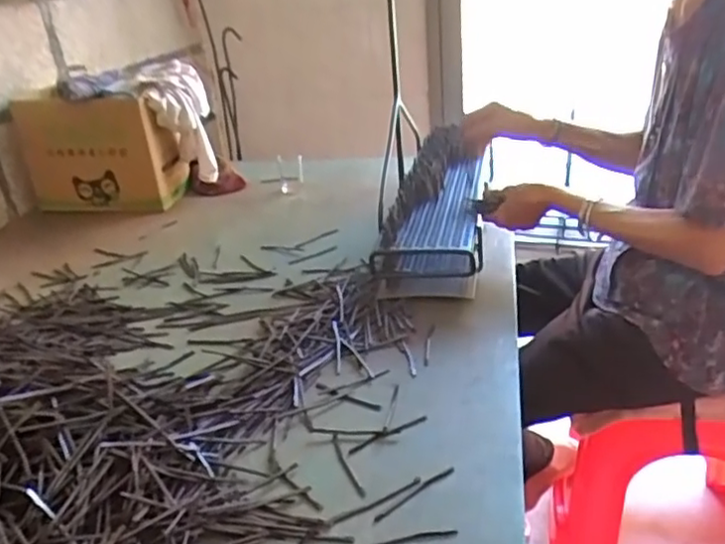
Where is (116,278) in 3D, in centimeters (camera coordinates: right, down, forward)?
(-41.5, 1.1, 112.7)

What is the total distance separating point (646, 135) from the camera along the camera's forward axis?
1.006 m

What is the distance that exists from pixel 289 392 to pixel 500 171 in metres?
0.737

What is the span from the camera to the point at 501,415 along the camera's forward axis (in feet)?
2.355

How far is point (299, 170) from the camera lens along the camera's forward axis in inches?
59.81

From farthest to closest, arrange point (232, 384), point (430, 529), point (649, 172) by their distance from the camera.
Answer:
1. point (649, 172)
2. point (232, 384)
3. point (430, 529)

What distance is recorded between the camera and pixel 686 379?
2.942 feet

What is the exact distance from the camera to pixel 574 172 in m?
1.231

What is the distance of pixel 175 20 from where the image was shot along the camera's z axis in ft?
7.356

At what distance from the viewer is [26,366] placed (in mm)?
742

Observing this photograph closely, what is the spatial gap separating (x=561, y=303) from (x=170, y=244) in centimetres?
76.7

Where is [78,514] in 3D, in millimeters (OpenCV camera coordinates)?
(-254, 217, 599)

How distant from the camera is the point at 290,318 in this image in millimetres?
950

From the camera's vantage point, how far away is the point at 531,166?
1.279 meters

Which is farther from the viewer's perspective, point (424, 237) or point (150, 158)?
point (150, 158)

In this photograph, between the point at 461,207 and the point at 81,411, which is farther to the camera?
the point at 461,207

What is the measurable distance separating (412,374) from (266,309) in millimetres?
288

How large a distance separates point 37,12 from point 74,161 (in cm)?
40.1

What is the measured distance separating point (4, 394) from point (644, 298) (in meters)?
0.799

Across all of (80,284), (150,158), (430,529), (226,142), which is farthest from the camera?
(226,142)

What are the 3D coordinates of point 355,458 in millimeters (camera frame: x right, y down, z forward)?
(-7, 191, 676)

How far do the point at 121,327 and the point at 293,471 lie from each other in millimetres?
433

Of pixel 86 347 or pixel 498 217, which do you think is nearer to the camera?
pixel 86 347
